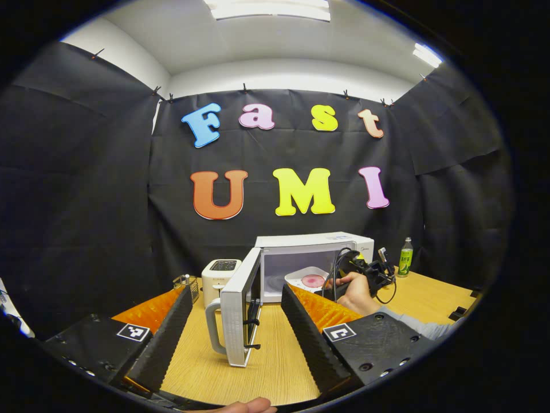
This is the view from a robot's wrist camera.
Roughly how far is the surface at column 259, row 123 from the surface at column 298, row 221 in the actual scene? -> 68.8 centimetres.
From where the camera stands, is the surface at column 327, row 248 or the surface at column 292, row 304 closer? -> The surface at column 292, row 304.
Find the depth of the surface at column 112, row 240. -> 55.8 centimetres.
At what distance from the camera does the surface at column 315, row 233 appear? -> 95.6 centimetres.
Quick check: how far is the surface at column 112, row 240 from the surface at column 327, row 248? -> 87.2 centimetres.
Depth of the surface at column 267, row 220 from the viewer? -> 95.2 centimetres.
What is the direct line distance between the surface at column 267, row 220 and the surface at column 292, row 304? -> 83.8 centimetres.
